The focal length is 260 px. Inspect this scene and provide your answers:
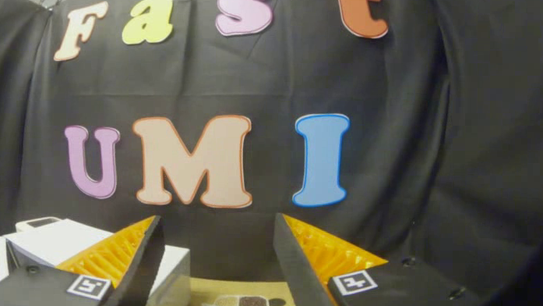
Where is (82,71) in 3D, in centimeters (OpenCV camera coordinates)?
(-72.3, -33.8, 71.8)

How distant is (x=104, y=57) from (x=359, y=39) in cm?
91.0

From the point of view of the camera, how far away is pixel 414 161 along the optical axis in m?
0.73

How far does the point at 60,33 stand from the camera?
715 mm

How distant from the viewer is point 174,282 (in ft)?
1.55

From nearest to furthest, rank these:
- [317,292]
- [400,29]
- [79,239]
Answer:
[317,292]
[79,239]
[400,29]

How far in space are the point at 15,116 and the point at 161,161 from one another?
2.694 ft

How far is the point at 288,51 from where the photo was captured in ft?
2.29

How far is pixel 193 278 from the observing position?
759mm

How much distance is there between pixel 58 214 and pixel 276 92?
41.22 inches

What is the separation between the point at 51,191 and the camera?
75.5cm

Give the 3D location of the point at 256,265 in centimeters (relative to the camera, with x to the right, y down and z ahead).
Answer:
(-2.8, 42.3, 76.0)

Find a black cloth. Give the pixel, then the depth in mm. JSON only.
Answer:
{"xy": [200, 76], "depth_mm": 711}

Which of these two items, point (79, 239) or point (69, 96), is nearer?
point (79, 239)

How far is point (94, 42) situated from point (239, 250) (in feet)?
3.38

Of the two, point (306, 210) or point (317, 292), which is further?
point (306, 210)

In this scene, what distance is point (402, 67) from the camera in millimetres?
690

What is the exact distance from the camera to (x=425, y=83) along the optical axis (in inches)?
26.95
